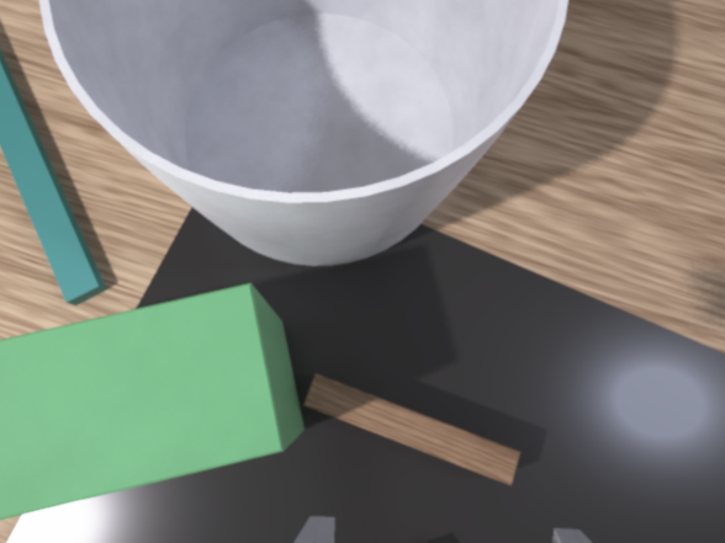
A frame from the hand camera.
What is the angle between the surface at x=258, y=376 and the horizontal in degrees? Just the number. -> 0
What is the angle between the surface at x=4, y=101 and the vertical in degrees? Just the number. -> 90
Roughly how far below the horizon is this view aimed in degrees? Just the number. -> 78
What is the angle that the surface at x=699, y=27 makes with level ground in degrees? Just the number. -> 0
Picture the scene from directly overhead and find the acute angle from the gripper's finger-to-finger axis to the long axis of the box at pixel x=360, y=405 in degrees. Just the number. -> 18
